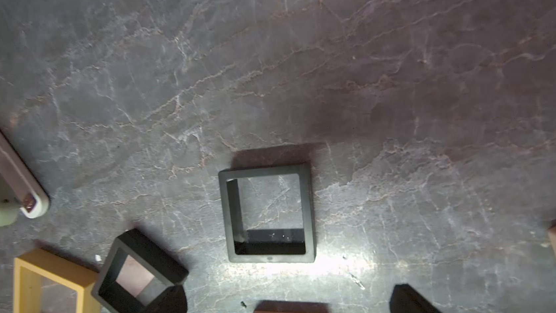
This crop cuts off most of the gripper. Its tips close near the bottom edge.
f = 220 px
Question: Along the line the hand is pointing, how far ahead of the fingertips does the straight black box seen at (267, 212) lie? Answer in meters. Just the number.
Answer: 0.093

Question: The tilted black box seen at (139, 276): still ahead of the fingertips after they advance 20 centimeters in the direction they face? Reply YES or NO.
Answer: NO

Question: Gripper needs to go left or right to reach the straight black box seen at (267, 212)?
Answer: left

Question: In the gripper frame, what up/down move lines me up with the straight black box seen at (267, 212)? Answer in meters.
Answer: down by 0.025

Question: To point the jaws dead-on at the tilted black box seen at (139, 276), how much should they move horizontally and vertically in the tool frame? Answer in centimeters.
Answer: left by 14.9 / down by 10.2

